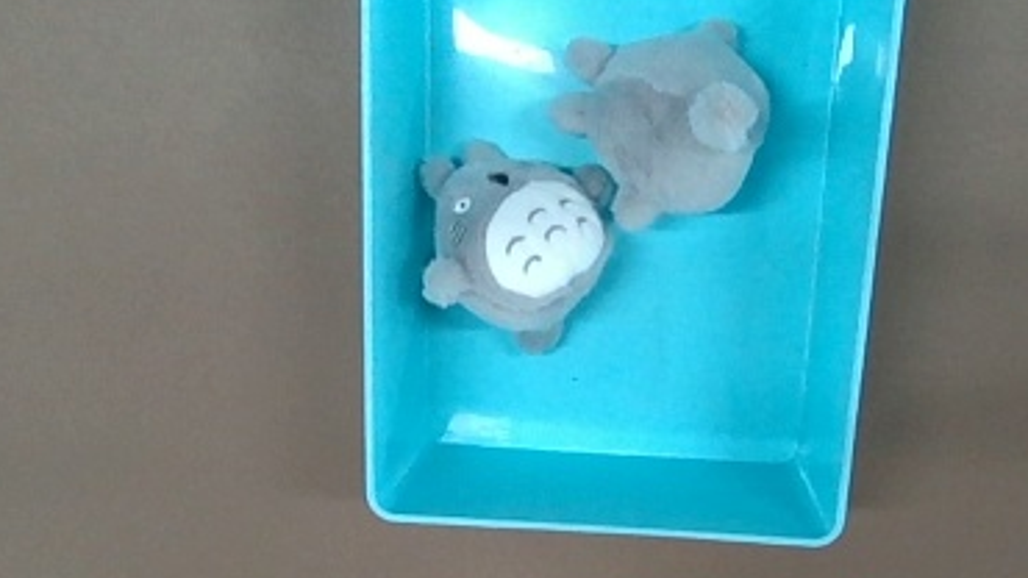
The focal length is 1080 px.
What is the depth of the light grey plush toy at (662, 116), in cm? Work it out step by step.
Real span ≈ 8.7 cm
Edges: (651, 40), (676, 213)
Span in pixels = √((676 − 651)² + (213 − 40)²) = 175 px
Distance = focal length × real span ÷ span in pixels = 1080 × 8.7 ÷ 175 = 53.7 cm
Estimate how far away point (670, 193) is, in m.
0.539
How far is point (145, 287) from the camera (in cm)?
63.2
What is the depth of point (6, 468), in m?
0.669
